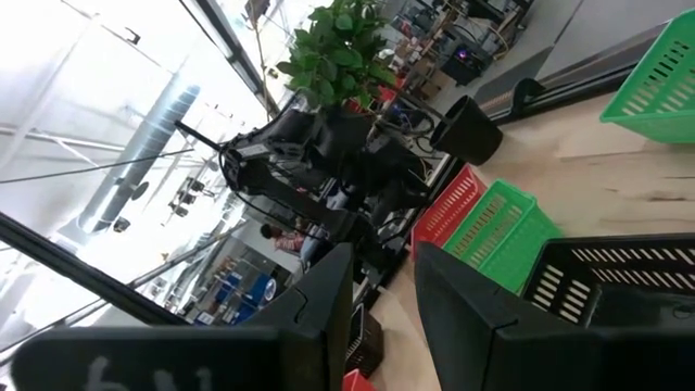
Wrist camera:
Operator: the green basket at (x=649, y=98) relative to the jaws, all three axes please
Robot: 26.0 centimeters right, then 2.9 centimeters up, then 23.1 centimeters forward
